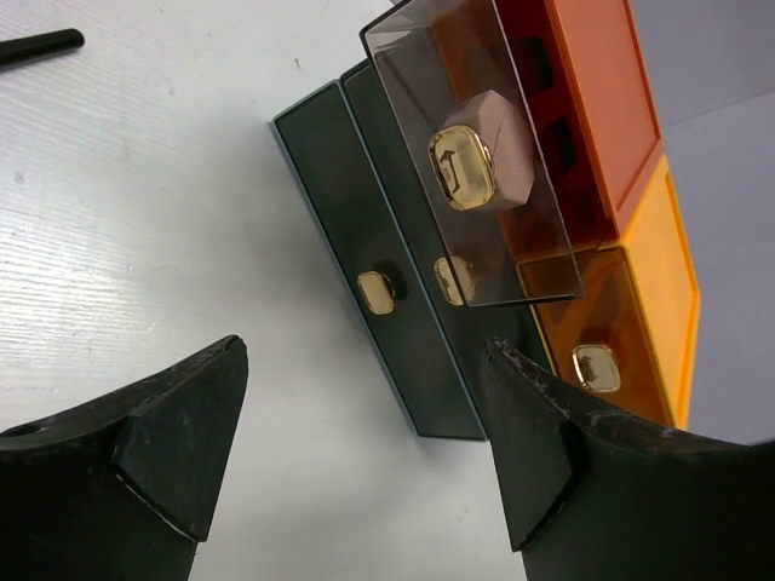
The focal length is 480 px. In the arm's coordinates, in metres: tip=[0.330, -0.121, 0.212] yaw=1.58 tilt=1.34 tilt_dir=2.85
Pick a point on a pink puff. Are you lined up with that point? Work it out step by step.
Pink puff: at (503, 151)
Where the gripper would land if lowered vertically: (102, 390)
Error right in the picture ≈ 0.073 m
Error up in the picture ≈ 0.100 m
Picture right, in the arm's axes = (cos(yaw), sin(yaw)) = (cos(1.58), sin(1.58)) = (-0.009, 1.000)
Picture up, in the arm's axes = (-sin(yaw), cos(yaw)) = (-1.000, -0.009)
Move = error right * picture right + error up * picture up = 0.073 * (-0.009, 1.000) + 0.100 * (-1.000, -0.009) = (-0.101, 0.072) m
New position = tip + move = (0.330, -0.121) + (-0.101, 0.072) = (0.229, -0.049) m
Distance to move = sqrt((-0.101)^2 + 0.072^2) = 0.124 m
Lined up (within 0.02 m)? 0.124 >= 0.02, so no
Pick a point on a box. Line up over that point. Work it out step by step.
Box: at (400, 291)
Where the gripper would land if lowered vertically: (102, 390)
Error right in the picture ≈ 0.192 m
Error up in the picture ≈ 0.093 m
Picture right, in the arm's axes = (cos(yaw), sin(yaw)) = (cos(1.58), sin(1.58)) = (-0.009, 1.000)
Picture up, in the arm's axes = (-sin(yaw), cos(yaw)) = (-1.000, -0.009)
Move = error right * picture right + error up * picture up = 0.192 * (-0.009, 1.000) + 0.093 * (-1.000, -0.009) = (-0.095, 0.191) m
New position = tip + move = (0.330, -0.121) + (-0.095, 0.191) = (0.235, 0.070) m
Distance to move = sqrt((-0.095)^2 + 0.191^2) = 0.213 m
Lined up to begin with (within 0.02 m)? 0.213 >= 0.02, so no
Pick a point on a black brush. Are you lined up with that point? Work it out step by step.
Black brush: at (36, 46)
Where the gripper would land if lowered vertically: (102, 390)
Error right in the picture ≈ -0.070 m
Error up in the picture ≈ 0.184 m
Picture right, in the arm's axes = (cos(yaw), sin(yaw)) = (cos(1.58), sin(1.58)) = (-0.009, 1.000)
Picture up, in the arm's axes = (-sin(yaw), cos(yaw)) = (-1.000, -0.009)
Move = error right * picture right + error up * picture up = -0.070 * (-0.009, 1.000) + 0.184 * (-1.000, -0.009) = (-0.183, -0.072) m
New position = tip + move = (0.330, -0.121) + (-0.183, -0.072) = (0.147, -0.193) m
Distance to move = sqrt((-0.183)^2 + (-0.072)^2) = 0.197 m
Lined up (within 0.02 m)? 0.197 >= 0.02, so no
